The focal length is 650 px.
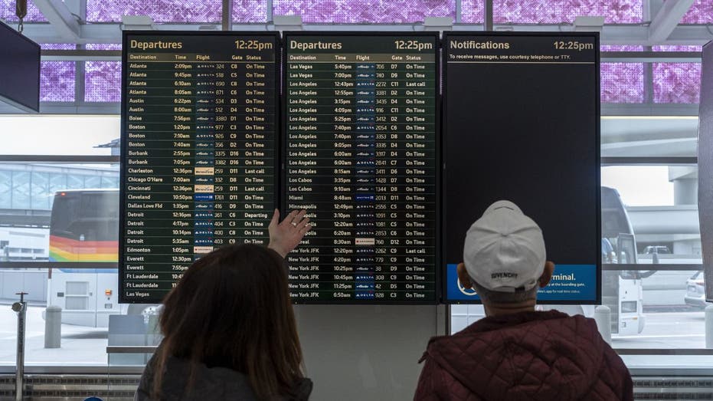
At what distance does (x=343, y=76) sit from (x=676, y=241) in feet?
12.6

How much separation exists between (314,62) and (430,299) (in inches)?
52.1

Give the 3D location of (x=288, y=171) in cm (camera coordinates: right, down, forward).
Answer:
(-34, -15, 324)

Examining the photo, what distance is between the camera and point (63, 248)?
507 centimetres

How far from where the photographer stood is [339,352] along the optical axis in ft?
11.3

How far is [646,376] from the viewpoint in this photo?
14.0 ft

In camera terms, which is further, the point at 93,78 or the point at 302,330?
the point at 93,78

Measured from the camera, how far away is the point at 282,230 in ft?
10.2

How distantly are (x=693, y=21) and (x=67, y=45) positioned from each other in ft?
12.9

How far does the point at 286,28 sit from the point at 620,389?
303 cm

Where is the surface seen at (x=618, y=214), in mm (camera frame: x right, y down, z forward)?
(2361, 124, 5852)

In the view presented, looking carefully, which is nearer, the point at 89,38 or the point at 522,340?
the point at 522,340

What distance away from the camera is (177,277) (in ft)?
10.6

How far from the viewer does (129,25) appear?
12.2ft

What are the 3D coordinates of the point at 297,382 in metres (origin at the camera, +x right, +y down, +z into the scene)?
(-0.15, 0.47, 1.68)

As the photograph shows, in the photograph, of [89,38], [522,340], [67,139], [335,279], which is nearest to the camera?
[522,340]

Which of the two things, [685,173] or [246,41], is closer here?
[246,41]

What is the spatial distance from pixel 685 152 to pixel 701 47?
1005 millimetres

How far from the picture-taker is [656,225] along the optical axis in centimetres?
594

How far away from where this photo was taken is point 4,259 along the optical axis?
4633 millimetres

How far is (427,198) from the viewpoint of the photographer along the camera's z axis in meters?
3.23

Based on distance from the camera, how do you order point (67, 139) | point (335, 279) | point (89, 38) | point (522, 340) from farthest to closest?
1. point (67, 139)
2. point (89, 38)
3. point (335, 279)
4. point (522, 340)

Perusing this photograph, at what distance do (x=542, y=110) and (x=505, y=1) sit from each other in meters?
1.16
